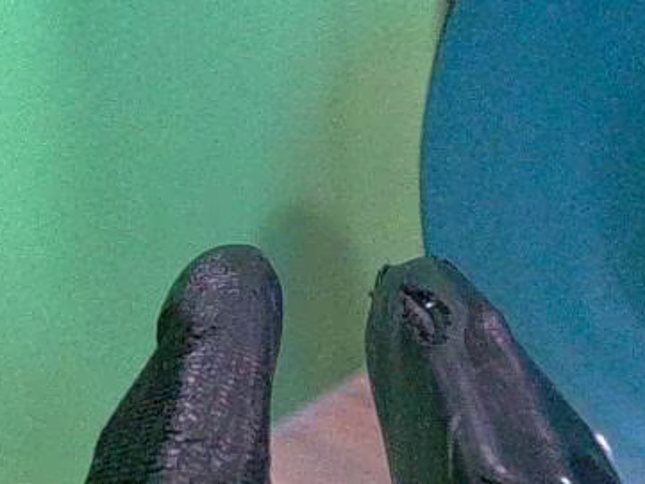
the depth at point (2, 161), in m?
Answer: About 0.258 m
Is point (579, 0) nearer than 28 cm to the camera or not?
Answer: Yep
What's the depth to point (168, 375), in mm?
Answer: About 68 mm
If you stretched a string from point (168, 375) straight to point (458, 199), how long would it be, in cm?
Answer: About 14.3 cm
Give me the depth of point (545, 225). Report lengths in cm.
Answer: About 20.2 cm
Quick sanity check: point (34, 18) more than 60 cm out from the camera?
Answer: Nope
